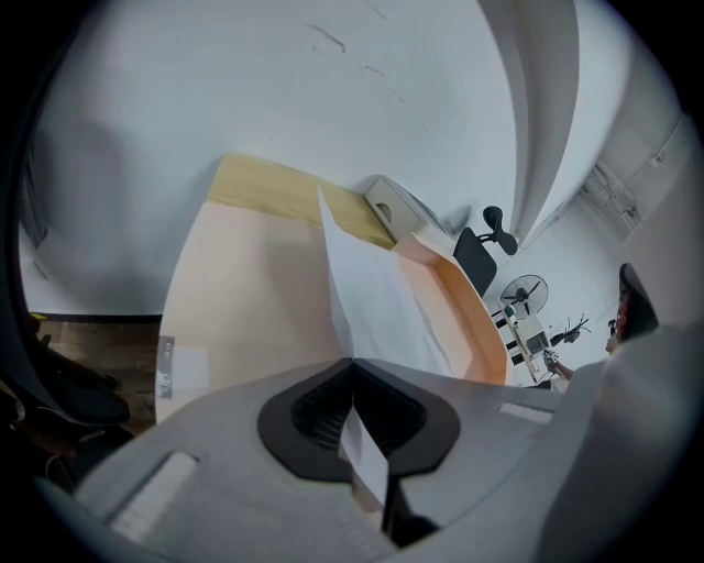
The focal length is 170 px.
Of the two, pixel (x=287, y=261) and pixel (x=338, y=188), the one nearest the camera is pixel (x=287, y=261).
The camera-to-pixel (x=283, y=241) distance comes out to 18.2 centimeters.
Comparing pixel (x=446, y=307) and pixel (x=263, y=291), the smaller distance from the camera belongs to pixel (x=263, y=291).
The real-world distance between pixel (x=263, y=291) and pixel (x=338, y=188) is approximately 34.6 centimeters.
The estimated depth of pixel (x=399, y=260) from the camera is 32.2 centimeters.
